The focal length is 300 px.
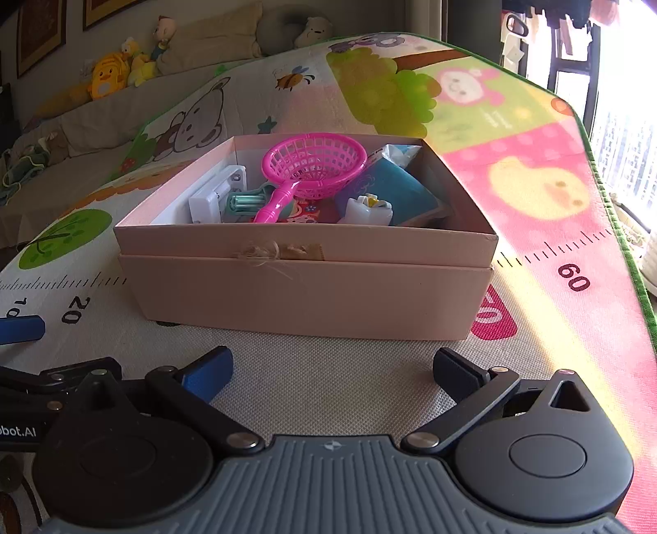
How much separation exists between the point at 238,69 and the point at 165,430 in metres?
0.799

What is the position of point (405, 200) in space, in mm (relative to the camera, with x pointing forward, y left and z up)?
(199, -50, 51)

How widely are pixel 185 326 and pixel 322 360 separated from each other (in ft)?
0.288

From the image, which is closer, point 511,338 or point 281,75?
point 511,338

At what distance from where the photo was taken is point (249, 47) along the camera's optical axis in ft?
3.080

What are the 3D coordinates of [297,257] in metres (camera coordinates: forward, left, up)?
(0.135, 0.015, 0.008)

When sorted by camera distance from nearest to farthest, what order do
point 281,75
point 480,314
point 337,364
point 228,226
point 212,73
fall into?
point 228,226 → point 337,364 → point 480,314 → point 281,75 → point 212,73

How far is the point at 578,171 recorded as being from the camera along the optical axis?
26.9 centimetres

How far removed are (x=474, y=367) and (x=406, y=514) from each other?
7.3 centimetres

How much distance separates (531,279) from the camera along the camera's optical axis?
0.668ft

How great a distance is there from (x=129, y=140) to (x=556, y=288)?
1600 mm

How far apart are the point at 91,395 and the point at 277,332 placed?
11.0 centimetres

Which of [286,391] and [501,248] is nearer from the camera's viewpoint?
[286,391]

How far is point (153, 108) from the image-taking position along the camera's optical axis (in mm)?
1030

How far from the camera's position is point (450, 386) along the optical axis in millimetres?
114

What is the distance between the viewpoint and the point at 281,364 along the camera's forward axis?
0.154 metres

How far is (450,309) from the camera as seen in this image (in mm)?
147

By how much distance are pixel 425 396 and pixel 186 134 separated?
75.1 centimetres

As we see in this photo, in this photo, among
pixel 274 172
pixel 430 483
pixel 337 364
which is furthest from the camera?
pixel 274 172

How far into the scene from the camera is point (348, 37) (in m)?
0.562

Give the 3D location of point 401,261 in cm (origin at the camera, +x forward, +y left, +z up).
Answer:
(13.2, -3.0, 0.7)

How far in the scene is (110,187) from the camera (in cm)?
39.0

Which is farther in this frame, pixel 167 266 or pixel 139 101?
pixel 139 101
